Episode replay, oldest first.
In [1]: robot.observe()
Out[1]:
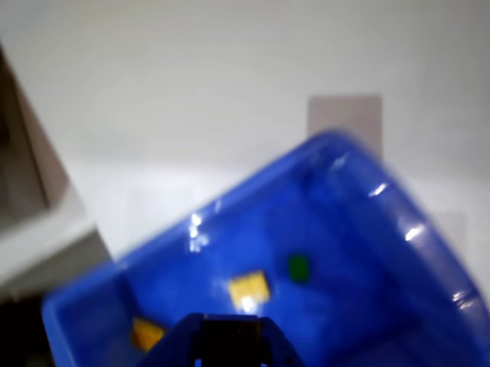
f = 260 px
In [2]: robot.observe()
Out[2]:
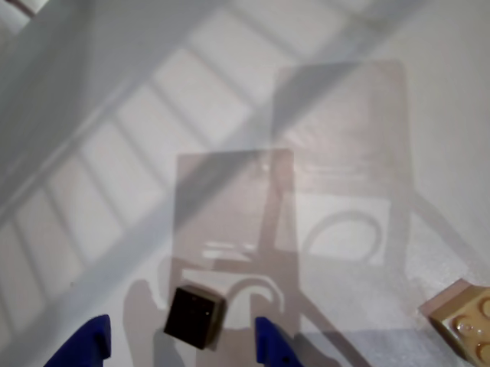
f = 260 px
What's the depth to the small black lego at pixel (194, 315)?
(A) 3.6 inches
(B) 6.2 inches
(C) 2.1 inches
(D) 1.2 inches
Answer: A
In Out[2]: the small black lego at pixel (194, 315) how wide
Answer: 0.8 inches
